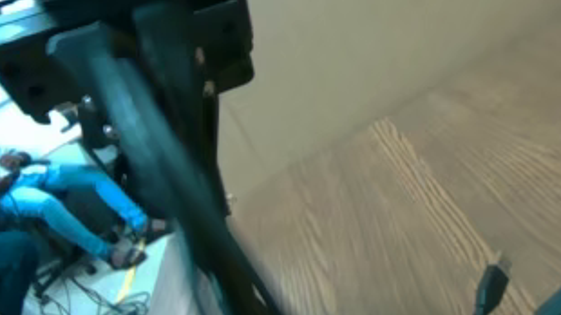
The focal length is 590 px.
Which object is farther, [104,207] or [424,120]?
[104,207]

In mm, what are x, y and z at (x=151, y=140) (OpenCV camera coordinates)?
(-37, -5, 186)

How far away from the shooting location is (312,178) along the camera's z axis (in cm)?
91.9

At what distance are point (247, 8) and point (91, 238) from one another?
3.425m

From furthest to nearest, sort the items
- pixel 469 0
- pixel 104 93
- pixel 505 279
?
pixel 469 0, pixel 505 279, pixel 104 93

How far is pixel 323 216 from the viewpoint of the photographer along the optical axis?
0.787 m

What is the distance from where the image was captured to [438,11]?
94.2 cm

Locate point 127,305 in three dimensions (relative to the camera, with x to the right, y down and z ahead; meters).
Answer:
(-0.717, 0.713, 2.989)

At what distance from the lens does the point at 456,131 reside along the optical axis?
0.792 metres

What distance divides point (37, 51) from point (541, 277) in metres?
0.408

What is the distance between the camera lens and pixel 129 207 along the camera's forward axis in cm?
358.3

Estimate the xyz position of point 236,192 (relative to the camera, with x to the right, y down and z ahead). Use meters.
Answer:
(-0.070, 0.060, 1.025)

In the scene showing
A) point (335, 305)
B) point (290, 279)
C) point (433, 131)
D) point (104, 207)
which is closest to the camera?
point (335, 305)

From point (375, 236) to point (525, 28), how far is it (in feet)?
1.709

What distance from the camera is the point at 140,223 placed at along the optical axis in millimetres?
3593

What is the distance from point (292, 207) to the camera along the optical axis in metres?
0.872

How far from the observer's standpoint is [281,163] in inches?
39.87

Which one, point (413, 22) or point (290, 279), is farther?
point (413, 22)

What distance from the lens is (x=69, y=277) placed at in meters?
3.542

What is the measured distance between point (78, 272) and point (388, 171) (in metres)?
3.117

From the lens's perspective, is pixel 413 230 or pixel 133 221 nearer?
pixel 413 230

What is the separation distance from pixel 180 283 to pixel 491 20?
25.27 inches

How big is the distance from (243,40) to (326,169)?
0.668m
